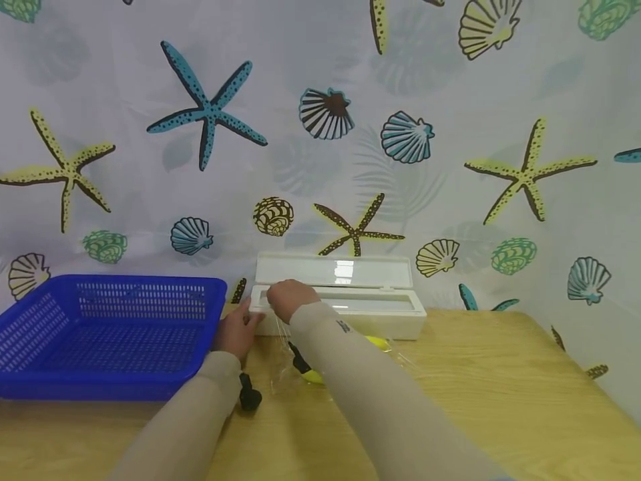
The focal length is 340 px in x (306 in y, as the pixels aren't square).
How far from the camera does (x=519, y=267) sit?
73.2cm

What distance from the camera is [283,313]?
0.53 m

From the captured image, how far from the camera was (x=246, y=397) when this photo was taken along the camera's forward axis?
502 mm

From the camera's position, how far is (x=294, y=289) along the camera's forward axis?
560mm

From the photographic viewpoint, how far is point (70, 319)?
634 millimetres

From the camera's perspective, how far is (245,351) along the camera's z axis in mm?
566

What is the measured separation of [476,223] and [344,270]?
4.695 feet

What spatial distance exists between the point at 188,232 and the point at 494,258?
64.0 cm

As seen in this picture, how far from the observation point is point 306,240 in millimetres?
718

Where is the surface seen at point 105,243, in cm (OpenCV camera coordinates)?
(-43.8, 0.6, 66.1)

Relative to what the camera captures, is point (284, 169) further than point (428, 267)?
No

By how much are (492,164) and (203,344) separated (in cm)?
60.6

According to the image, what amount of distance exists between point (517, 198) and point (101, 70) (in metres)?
0.76

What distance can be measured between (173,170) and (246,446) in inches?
20.18

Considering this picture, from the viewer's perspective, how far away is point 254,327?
0.59 meters

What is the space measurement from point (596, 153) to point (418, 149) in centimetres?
29.8

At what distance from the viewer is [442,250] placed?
74.0 cm

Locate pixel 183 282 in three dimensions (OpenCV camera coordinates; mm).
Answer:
(-283, 96, 680)

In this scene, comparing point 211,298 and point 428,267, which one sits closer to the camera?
point 211,298

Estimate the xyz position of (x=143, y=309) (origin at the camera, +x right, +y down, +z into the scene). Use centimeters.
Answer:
(-36.3, 15.6, 66.8)
